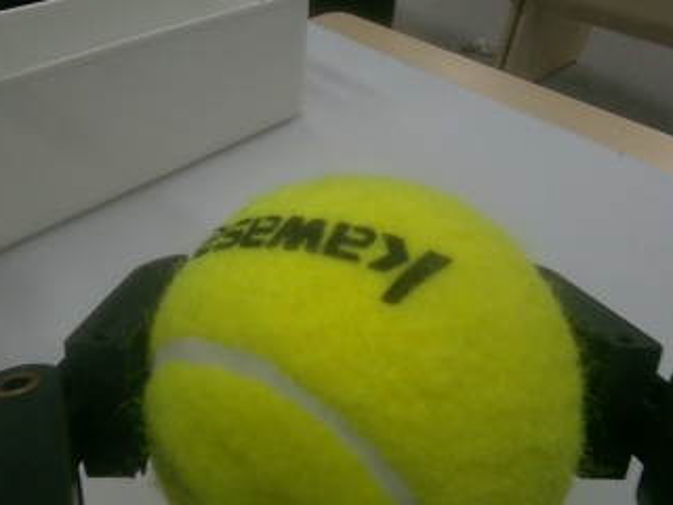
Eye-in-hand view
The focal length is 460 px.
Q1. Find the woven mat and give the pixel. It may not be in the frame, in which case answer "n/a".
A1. n/a

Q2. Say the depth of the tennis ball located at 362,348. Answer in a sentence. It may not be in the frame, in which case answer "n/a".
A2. The camera's distance to the tennis ball located at 362,348 comes out to 4.4 centimetres.

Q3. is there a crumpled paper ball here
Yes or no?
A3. no

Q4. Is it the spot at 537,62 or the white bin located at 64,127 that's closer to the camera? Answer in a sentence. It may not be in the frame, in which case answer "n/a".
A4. Weighing the spot at 537,62 against the white bin located at 64,127 for camera distance, the nearer is the white bin located at 64,127.

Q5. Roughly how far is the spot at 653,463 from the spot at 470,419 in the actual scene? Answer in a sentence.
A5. The direct distance between the spot at 653,463 and the spot at 470,419 works out to 4.1 centimetres.

